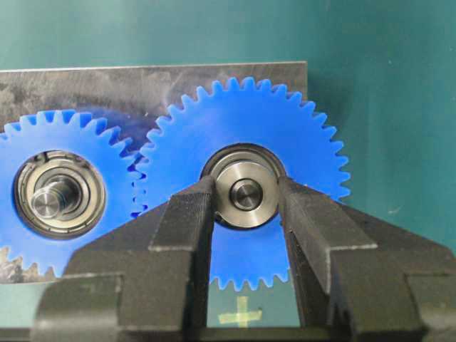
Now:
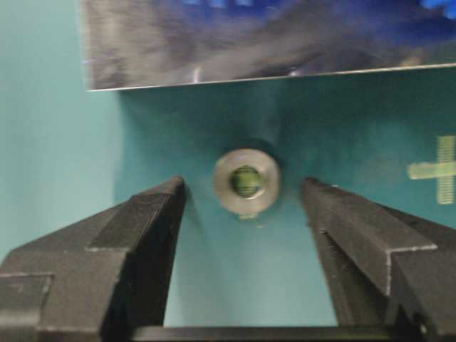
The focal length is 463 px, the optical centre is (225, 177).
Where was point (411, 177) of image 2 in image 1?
[219, 323]
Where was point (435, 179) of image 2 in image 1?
[235, 324]
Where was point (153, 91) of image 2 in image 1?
hidden
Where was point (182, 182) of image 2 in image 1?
on the gripper
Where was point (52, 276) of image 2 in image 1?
on the gripper
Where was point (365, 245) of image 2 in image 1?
on the gripper
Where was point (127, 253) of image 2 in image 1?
on the gripper
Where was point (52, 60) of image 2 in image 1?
out of view
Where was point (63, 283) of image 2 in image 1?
on the gripper
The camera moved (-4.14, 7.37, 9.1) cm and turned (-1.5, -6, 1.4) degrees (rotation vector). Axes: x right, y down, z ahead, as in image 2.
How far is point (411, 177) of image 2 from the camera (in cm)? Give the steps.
Same point in image 1: (219, 323)
Lens distortion: small
Corrected for the turn = (219, 323) rotated by (1.5, 6, -1.4) degrees = (271, 310)
Parallax in x = 271 − 411 = -140 px
Pixels from centre = 271 − 225 = 46 px
Depth = (focal length × move right − pixels from centre × move ahead) / parallax = (463 × (-4.14) − 46 × 9.1) / (-140) = (-1916.82 − 418.6) / (-140) = -2335.42 / (-140) = 16.7 cm
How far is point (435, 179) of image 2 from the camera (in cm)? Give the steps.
Same point in image 1: (235, 324)
Lens distortion: small
Corrected for the turn = (235, 324) rotated by (1.5, 6, -1.4) degrees = (287, 311)
Parallax in x = 287 − 435 = -148 px
Pixels from centre = 287 − 225 = 62 px
Depth = (focal length × move right − pixels from centre × move ahead) / parallax = (463 × (-4.14) − 62 × 9.1) / (-148) = (-1916.82 − 564.2) / (-148) = -2481.02 / (-148) = 16.8 cm
